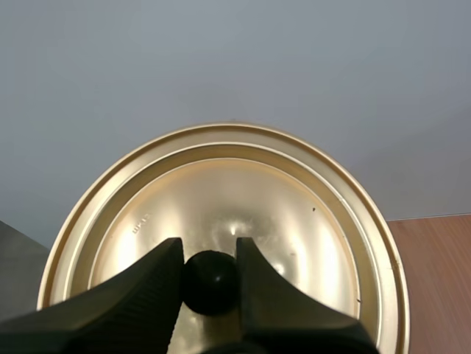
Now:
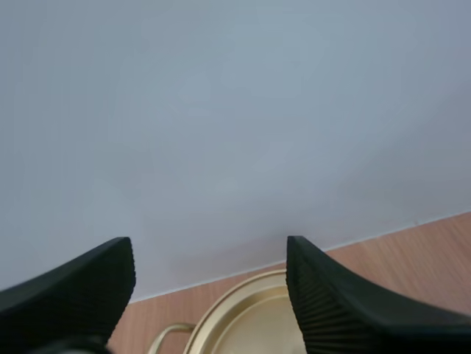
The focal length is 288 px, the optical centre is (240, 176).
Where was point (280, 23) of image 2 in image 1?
[295, 117]
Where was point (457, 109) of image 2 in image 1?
[373, 164]
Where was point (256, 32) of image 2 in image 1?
[285, 118]
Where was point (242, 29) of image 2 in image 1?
[279, 117]
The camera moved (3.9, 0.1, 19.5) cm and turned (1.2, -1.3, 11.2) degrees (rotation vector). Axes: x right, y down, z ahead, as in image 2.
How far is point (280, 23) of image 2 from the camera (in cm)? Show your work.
Match in image 1: (295, 117)
Lens distortion: small
Corrected for the turn = (295, 117) rotated by (-1.2, 1.3, -11.2) degrees = (290, 113)
Disparity in y = 113 - 23 = 90 px
Pixels from centre = 113 - 176 = -63 px
Depth = (focal length * move down - pixels from centre * move ahead) / disparity = (288 * 0.1 - (-63) * 19.5) / 90 = (28.8 - (-1228.5)) / 90 = 1257.3 / 90 = 14.0 cm
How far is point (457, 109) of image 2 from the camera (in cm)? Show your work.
Match in image 1: (373, 164)
Lens distortion: small
Corrected for the turn = (373, 164) rotated by (-1.2, 1.3, -11.2) degrees = (376, 143)
Disparity in x = 376 - 457 = -81 px
Pixels from centre = 376 - 240 = 136 px
Depth = (focal length * move right - pixels from centre * move ahead) / disparity = (288 * 3.9 - 136 * 19.5) / (-81) = (1123.2 - 2652) / (-81) = -1528.8 / (-81) = 18.9 cm
